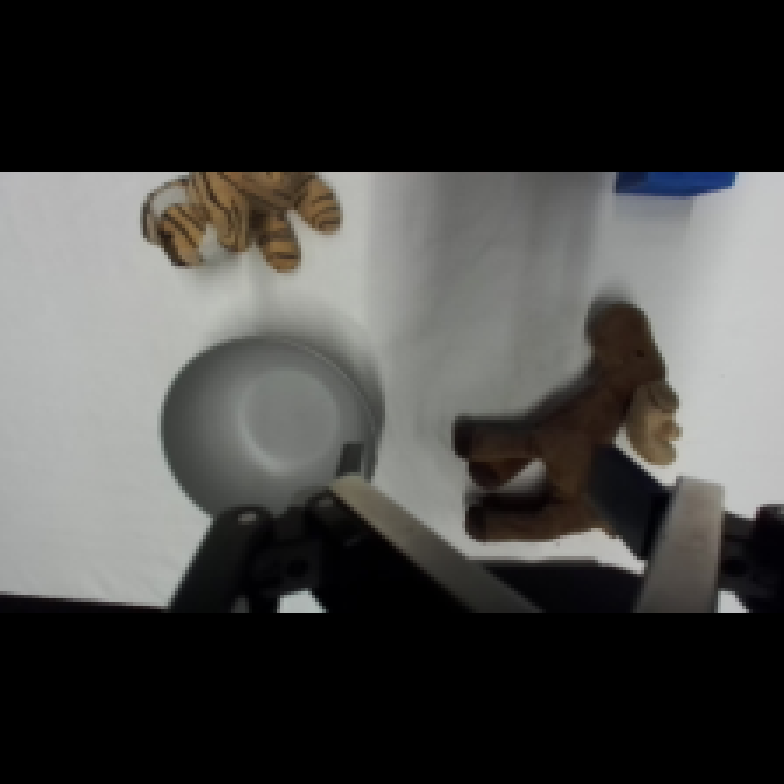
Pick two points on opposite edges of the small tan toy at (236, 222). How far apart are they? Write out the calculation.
Actual size ≈ 13.5 cm
Edge pixels: (145, 222), (337, 222)
Size in pixels = 337 - 145 = 192 px
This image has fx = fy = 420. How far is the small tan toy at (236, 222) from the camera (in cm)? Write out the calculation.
Distance = focal length × actual size / size in pixels = 420 × 13.5 / 192 = 29.5 cm
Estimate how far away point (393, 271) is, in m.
0.350
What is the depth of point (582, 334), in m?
0.352
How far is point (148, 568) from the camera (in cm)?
45.4
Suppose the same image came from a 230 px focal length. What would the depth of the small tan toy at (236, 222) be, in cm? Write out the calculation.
Distance = focal length × actual size / size in pixels = 230 × 13.5 / 192 = 16.2 cm
